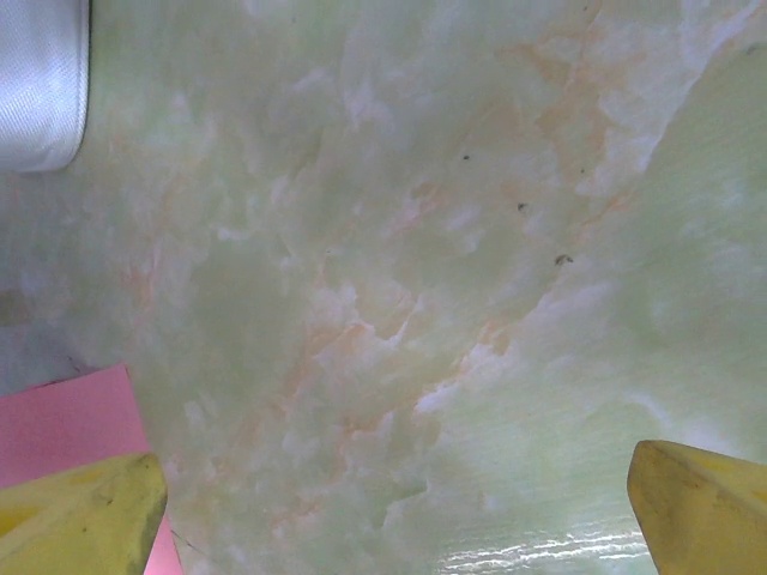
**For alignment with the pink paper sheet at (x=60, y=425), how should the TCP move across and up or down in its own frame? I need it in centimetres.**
Go 16.3 cm to the left and 8.5 cm down.

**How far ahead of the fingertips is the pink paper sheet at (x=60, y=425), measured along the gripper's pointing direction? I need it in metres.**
That'd be 0.109 m.

